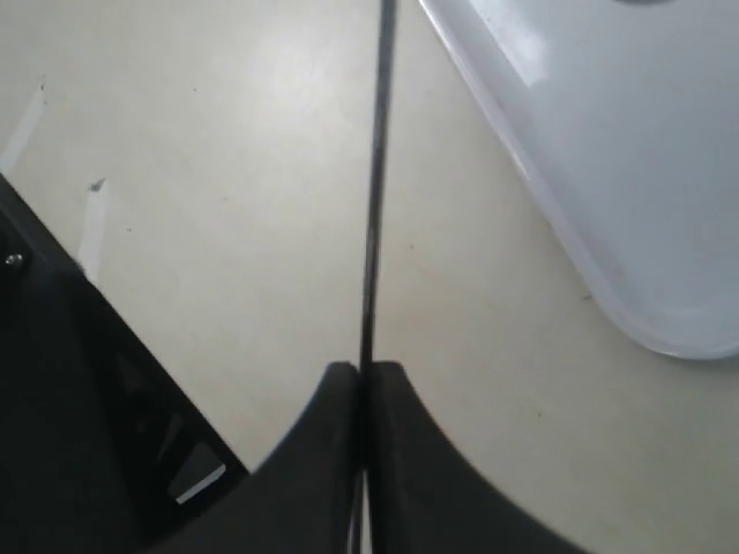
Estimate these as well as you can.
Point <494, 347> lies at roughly 0.235 m from the camera.
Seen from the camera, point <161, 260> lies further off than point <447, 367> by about 0.094 m.
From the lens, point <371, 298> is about 0.267 m away.
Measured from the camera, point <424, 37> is 0.271 m away.
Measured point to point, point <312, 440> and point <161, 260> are 0.278 m apart.
